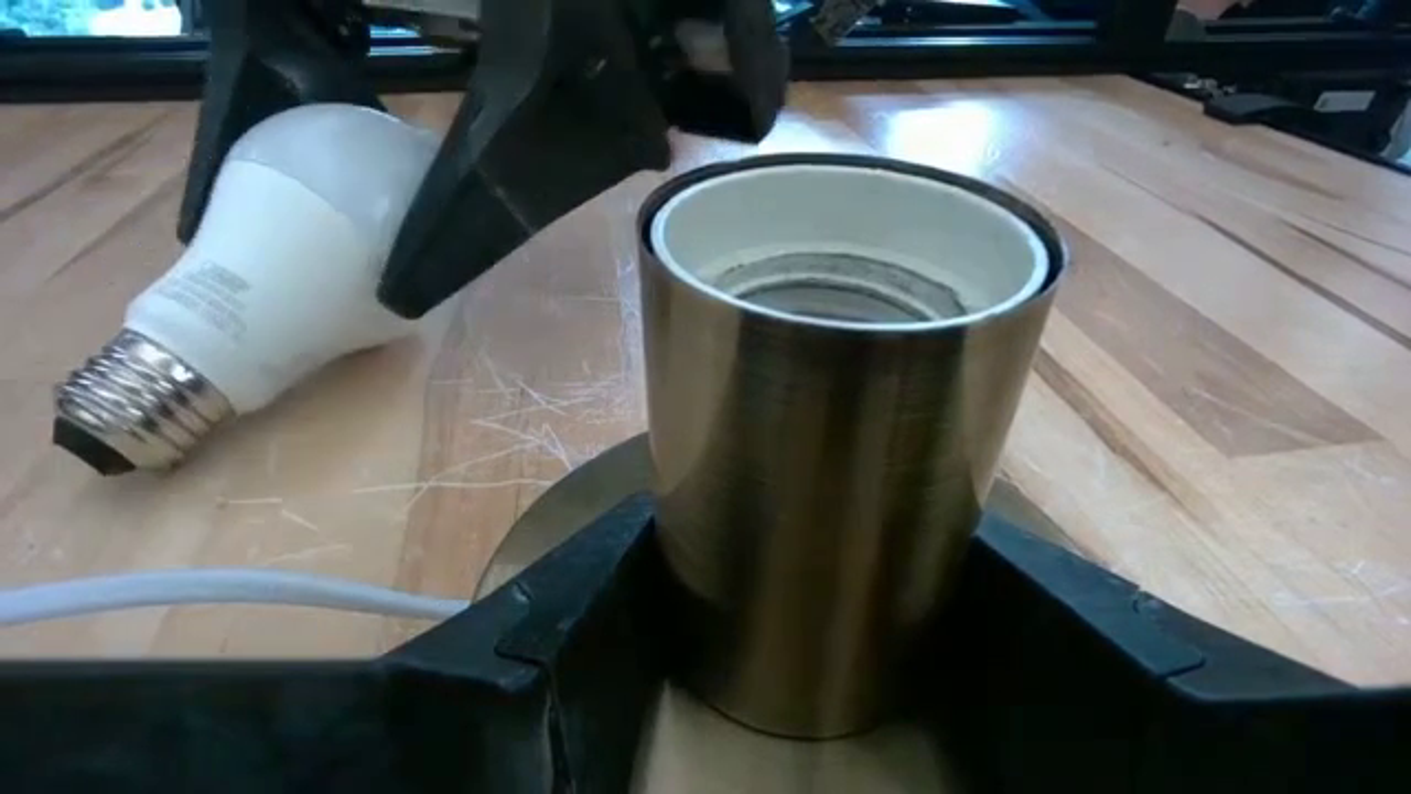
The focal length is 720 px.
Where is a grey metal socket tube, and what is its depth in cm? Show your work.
Pixel: (849, 274)
Endpoints: (697, 693), (880, 159)
Apparent size = sqrt((880 - 697)**2 + (693 - 159)**2) = 564 px
Real size ~ 7.2 cm
Distance = focal length * real size / apparent size = 720 * 7.2 / 564 = 9.2 cm
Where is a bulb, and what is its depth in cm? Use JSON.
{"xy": [261, 305], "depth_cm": 15.9}
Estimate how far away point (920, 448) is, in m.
0.07
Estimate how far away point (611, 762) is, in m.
0.07
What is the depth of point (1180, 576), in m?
0.14
